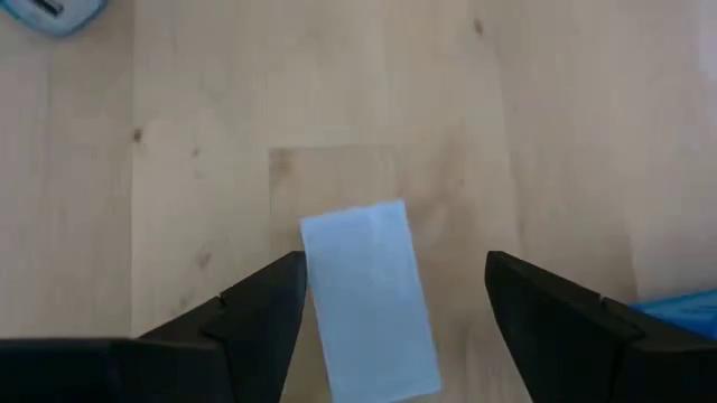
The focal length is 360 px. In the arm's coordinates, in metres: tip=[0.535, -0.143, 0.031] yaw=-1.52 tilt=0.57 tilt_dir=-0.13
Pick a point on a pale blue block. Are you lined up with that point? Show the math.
Pale blue block: at (370, 297)
Going straight down, the gripper lands at: (391, 264)
Offset right in the image ≈ -0.007 m
Offset up in the image ≈ -0.010 m
Image right, in the arm's axes = (cos(yaw), sin(yaw)) = (cos(-1.52), sin(-1.52)) = (0.051, -0.999)
Image up, in the arm's axes = (-sin(yaw), cos(yaw)) = (0.999, 0.051)
Move = offset right × image right + offset up × image up = -0.007 × (0.051, -0.999) + (-0.010) × (0.999, 0.051) = (-0.010, 0.006) m
Target = tip + move = (0.535, -0.143) + (-0.010, 0.006) = (0.525, -0.137) m
Distance to move = √((-0.010)² + 0.006²) = 0.012 m
Lined up (within 0.02 m)? 0.012 < 0.02, so yes
